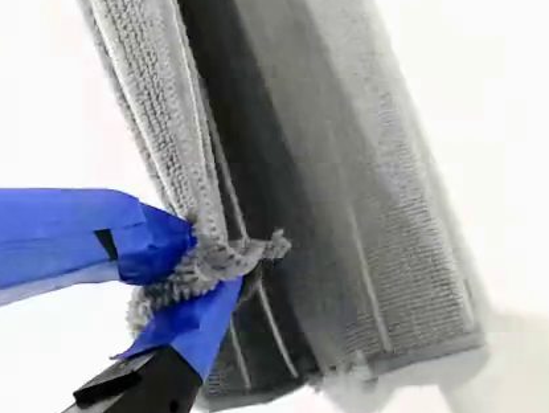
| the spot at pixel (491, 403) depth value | 173mm |
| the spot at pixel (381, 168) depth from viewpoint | 178mm |
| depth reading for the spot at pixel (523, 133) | 162mm |
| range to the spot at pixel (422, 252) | 172mm |
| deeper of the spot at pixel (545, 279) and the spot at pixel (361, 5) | the spot at pixel (361, 5) |
